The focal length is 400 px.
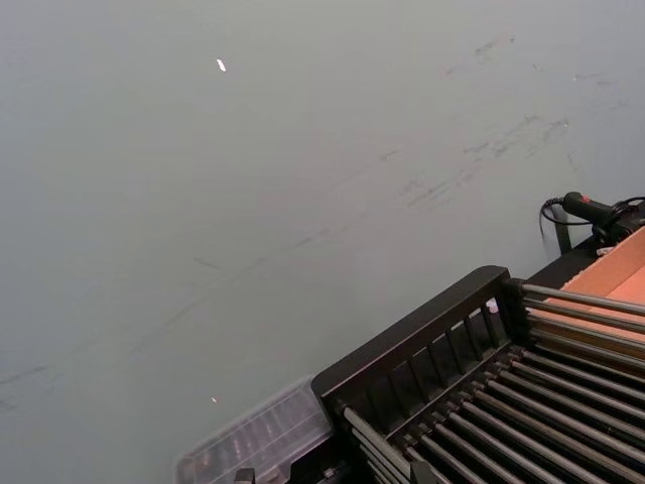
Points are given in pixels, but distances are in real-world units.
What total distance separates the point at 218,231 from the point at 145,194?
80 mm

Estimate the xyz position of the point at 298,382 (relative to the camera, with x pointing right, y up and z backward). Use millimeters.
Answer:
(-34, -178, -506)

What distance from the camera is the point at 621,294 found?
1.400 ft

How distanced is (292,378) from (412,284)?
0.650 ft

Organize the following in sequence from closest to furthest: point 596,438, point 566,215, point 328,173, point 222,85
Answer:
point 596,438 → point 222,85 → point 328,173 → point 566,215

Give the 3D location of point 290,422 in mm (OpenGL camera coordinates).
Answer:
(-39, -200, -440)

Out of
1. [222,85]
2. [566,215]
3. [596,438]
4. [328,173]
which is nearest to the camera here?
[596,438]

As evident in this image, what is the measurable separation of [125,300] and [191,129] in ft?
0.630

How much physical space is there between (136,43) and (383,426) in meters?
0.420

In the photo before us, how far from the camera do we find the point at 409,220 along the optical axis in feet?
1.658

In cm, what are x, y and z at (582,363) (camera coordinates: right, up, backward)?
(23.0, -10.9, -35.6)

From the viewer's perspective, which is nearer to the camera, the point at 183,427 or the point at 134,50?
the point at 134,50

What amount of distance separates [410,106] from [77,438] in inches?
20.84

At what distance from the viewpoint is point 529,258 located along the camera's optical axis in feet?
1.993

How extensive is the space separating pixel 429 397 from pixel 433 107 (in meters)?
0.325

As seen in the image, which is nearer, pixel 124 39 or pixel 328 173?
pixel 124 39

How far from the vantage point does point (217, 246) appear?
0.431 m

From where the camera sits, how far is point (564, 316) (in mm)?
357

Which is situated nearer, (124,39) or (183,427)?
(124,39)

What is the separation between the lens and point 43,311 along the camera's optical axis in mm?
397

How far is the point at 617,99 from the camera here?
59.1cm

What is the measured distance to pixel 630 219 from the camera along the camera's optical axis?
49.0 cm

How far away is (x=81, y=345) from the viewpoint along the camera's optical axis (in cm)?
41.7
